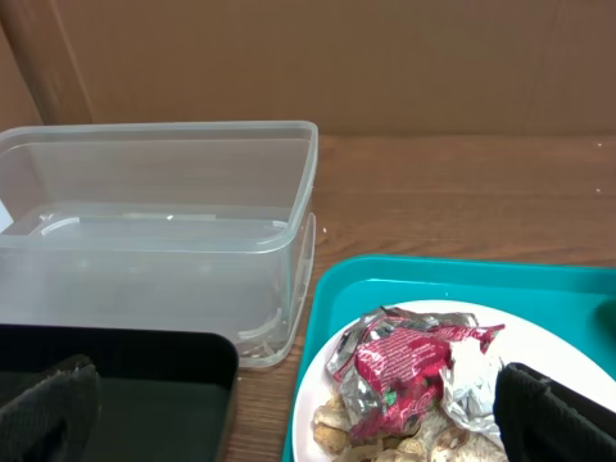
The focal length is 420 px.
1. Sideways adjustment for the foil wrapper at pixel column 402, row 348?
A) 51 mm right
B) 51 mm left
A) 51 mm right
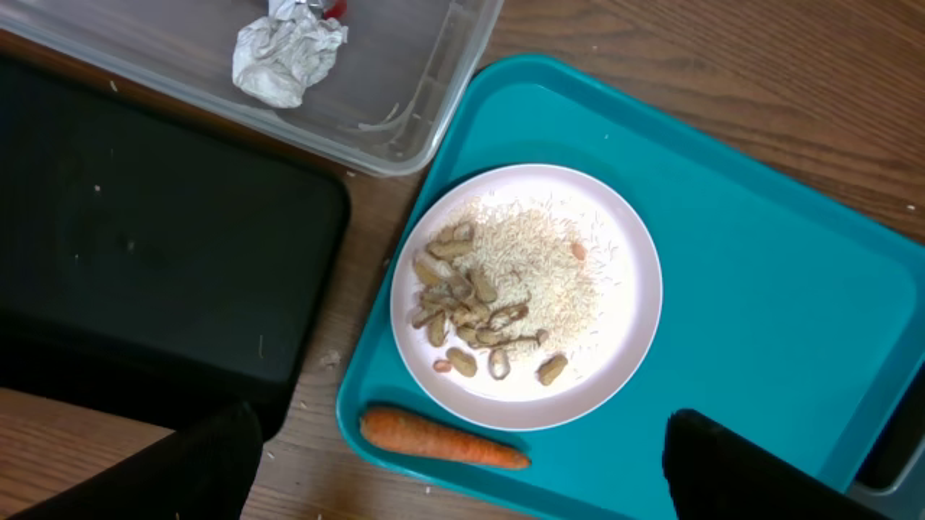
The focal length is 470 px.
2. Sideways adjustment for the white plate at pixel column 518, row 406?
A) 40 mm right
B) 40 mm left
A) 40 mm right
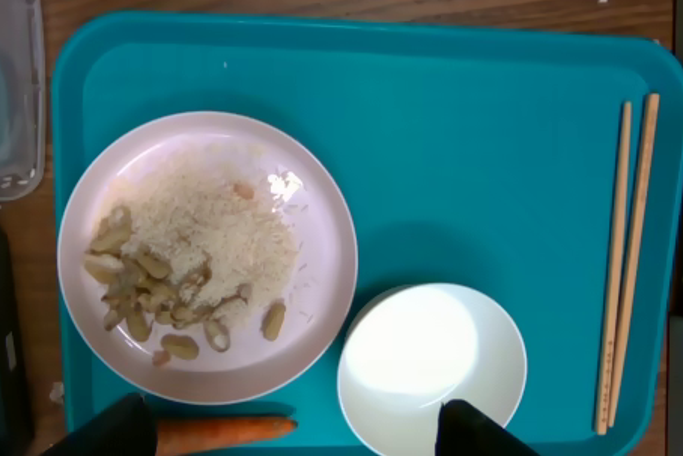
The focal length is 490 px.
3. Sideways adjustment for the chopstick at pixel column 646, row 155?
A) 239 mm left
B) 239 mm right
B) 239 mm right
